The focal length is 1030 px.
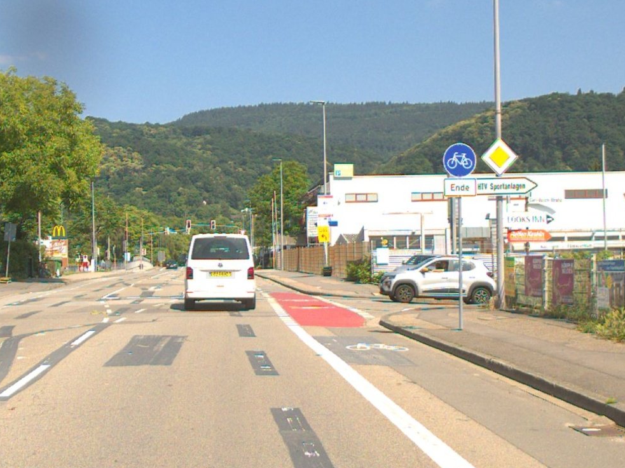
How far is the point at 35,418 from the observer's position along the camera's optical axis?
375 inches

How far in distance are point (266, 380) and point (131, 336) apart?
282 inches

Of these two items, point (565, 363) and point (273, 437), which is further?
point (565, 363)

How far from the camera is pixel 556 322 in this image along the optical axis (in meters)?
19.3

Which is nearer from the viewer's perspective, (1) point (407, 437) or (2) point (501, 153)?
(1) point (407, 437)

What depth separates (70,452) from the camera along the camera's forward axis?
25.7 ft

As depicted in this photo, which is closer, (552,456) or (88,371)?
(552,456)

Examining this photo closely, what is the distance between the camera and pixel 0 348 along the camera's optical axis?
16946 millimetres

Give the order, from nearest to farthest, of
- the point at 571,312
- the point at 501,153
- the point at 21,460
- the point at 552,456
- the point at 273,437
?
the point at 21,460, the point at 552,456, the point at 273,437, the point at 571,312, the point at 501,153

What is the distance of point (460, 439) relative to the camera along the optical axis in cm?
874

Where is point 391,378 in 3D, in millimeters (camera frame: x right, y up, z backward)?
(988, -1721, -12970)

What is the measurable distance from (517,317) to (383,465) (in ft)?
45.2

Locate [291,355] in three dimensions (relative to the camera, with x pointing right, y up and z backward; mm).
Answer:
(-326, -1771, -15620)

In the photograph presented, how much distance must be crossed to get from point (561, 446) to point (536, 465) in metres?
0.97

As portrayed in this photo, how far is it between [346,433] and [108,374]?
4.97m

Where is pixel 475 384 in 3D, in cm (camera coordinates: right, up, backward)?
(195, -174, -1258)

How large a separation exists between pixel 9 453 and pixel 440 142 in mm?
12475

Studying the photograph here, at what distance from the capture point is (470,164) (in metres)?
19.0

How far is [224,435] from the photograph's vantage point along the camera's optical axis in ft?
28.7

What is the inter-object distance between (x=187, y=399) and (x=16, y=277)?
50245mm

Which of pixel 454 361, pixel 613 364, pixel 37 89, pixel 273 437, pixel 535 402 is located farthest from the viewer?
pixel 37 89

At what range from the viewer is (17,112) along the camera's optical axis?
53292 mm

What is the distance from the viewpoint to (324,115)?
56.9 meters
